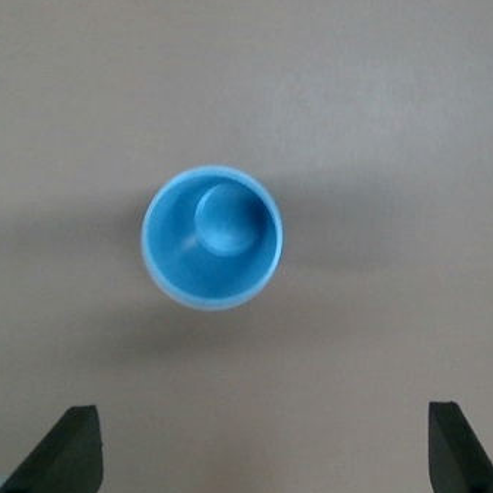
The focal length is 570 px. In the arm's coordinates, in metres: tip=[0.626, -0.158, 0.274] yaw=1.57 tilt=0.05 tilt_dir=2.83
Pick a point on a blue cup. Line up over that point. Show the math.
Blue cup: pixel (212, 224)
Going straight down, the gripper lands at: (279, 261)
Gap right in the image ≈ -0.050 m
Gap up in the image ≈ 0.030 m
Image right, in the arm's axes = (cos(yaw), sin(yaw)) = (cos(1.57), sin(1.57)) = (0.001, 1.000)
Image up, in the arm's axes = (-sin(yaw), cos(yaw)) = (-1.000, 0.001)
Move = gap right * image right + gap up * image up = -0.050 * (0.001, 1.000) + 0.030 * (-1.000, 0.001) = (-0.030, -0.050) m
Target = tip + move = (0.626, -0.158) + (-0.030, -0.050) = (0.596, -0.208) m
Distance to move = sqrt((-0.030)^2 + (-0.050)^2) = 0.058 m
Lined up before the move (within 0.02 m)? 0.058 >= 0.02, so no
